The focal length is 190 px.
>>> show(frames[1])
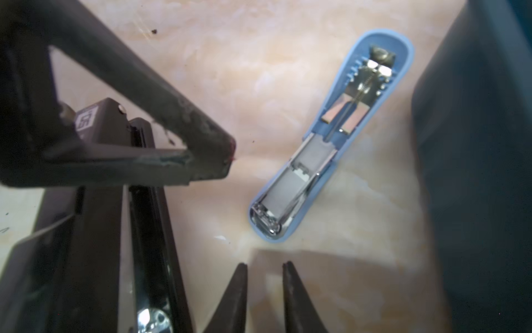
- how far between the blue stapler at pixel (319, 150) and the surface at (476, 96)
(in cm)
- 5.9cm
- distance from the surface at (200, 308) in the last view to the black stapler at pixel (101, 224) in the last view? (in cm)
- 6.3cm
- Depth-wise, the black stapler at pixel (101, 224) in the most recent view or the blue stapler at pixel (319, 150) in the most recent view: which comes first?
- The black stapler
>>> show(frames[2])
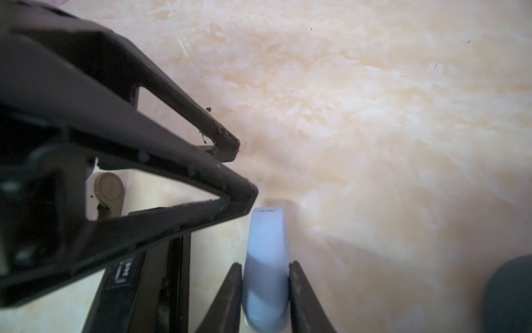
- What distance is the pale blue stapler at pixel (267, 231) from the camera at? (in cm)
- 10.8cm
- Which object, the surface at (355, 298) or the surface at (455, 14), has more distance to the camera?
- The surface at (455, 14)
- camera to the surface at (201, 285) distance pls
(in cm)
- 12.7cm
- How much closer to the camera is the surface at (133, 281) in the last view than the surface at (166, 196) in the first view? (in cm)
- 3.2cm
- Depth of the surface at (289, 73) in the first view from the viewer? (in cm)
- 14.2cm
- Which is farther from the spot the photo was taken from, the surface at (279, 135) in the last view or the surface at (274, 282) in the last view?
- The surface at (279, 135) in the last view
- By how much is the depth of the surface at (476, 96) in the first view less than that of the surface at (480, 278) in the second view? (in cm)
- 4.8cm
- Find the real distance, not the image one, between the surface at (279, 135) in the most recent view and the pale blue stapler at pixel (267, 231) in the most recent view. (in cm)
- 8.8cm
